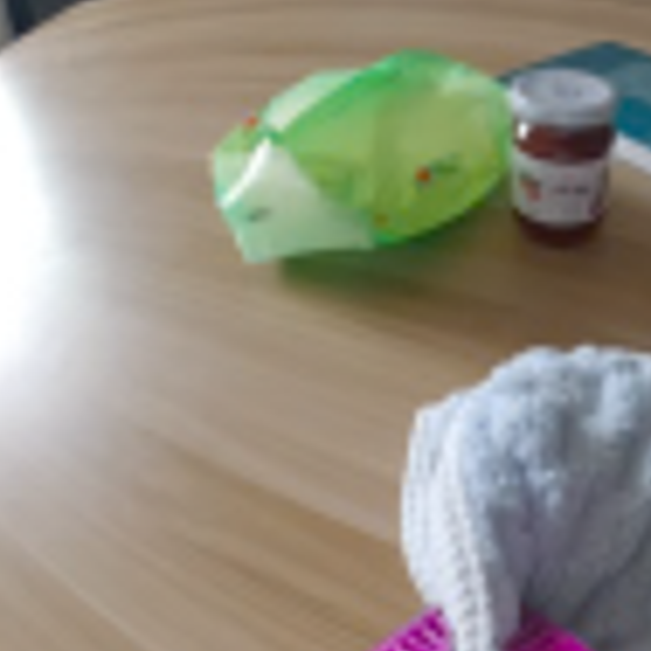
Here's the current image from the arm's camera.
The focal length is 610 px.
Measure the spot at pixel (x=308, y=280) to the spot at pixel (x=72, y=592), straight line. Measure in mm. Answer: Just about 215 mm.
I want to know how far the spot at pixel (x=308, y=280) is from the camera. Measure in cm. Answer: It's about 35.7 cm away.
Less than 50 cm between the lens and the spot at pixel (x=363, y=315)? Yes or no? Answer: Yes.
